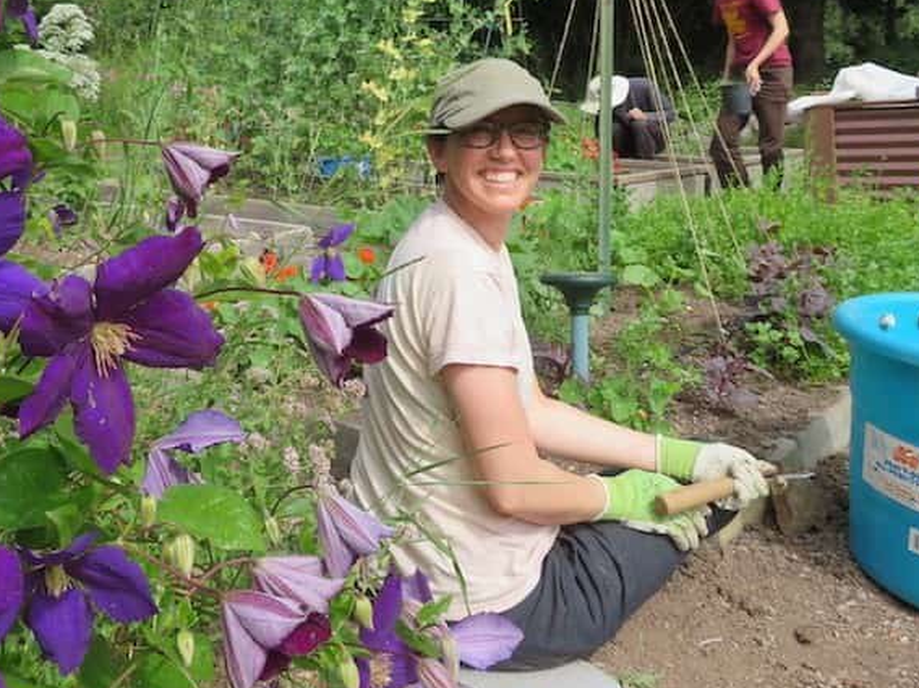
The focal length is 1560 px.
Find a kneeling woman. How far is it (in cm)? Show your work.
Location: (498, 413)
Edge pixels: (440, 88), (571, 656)
Size in the image = sqrt((571 - 440)^2 + (656 - 88)^2) = 583 px
Real size: about 80.9 cm
Distance from the camera = focal length * real size / size in the image = 1560 * 80.9 / 583 = 216.5 cm
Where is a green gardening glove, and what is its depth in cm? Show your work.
Location: (642, 507)
Edge pixels: (595, 476), (702, 536)
Size in the image = sqrt((702 - 595)^2 + (536 - 476)^2) = 123 px
Real size: about 18.0 cm
Distance from the camera = focal length * real size / size in the image = 1560 * 18.0 / 123 = 228.3 cm
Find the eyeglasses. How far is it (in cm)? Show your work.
Location: (512, 131)
Edge pixels: (457, 136), (547, 135)
Size in the image = sqrt((547 - 457)^2 + (136 - 135)^2) = 90 px
Real size: about 12.3 cm
Distance from the camera = focal length * real size / size in the image = 1560 * 12.3 / 90 = 213.2 cm
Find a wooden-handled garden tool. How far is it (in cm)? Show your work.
Location: (712, 492)
Edge pixels: (655, 504), (812, 473)
Size in the image = sqrt((812 - 655)^2 + (504 - 473)^2) = 160 px
Real size: about 23.2 cm
Distance from the camera = focal length * real size / size in the image = 1560 * 23.2 / 160 = 226.2 cm
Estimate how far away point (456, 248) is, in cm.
209.5
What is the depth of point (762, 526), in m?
2.65
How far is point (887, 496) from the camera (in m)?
2.36
